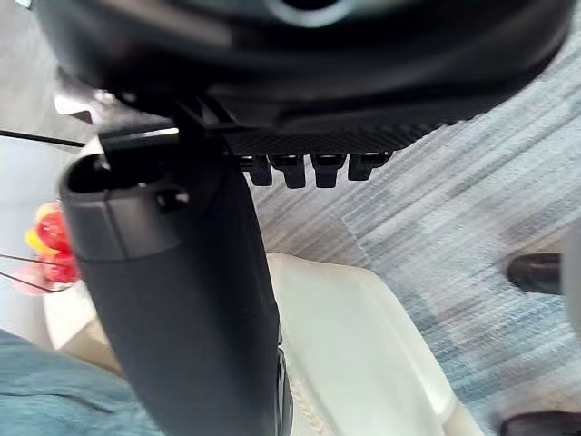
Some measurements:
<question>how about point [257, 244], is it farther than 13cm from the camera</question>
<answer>no</answer>
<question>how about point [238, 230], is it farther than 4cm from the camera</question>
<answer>yes</answer>
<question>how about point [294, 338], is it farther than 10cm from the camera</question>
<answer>yes</answer>
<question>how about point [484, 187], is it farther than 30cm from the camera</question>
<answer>yes</answer>
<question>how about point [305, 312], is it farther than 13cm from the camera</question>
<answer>yes</answer>
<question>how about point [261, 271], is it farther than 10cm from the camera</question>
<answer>no</answer>
